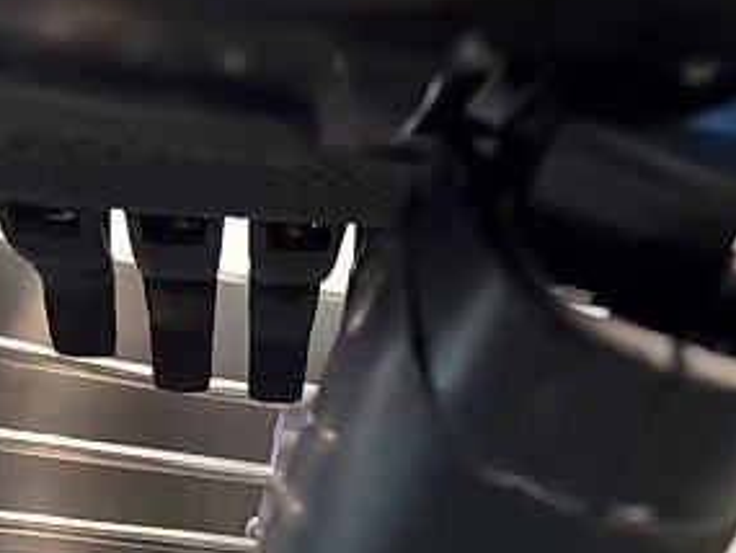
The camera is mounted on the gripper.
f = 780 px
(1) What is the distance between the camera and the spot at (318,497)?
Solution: 2 inches.
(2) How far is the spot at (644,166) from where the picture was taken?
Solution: 2 inches.
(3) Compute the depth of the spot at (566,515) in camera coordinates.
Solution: 2 inches.
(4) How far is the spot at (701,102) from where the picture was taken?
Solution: 2 inches.
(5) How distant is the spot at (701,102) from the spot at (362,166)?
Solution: 1 inch.
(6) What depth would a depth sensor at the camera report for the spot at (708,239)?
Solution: 2 inches.
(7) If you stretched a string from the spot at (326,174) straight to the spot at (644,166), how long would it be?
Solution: 1 inch.
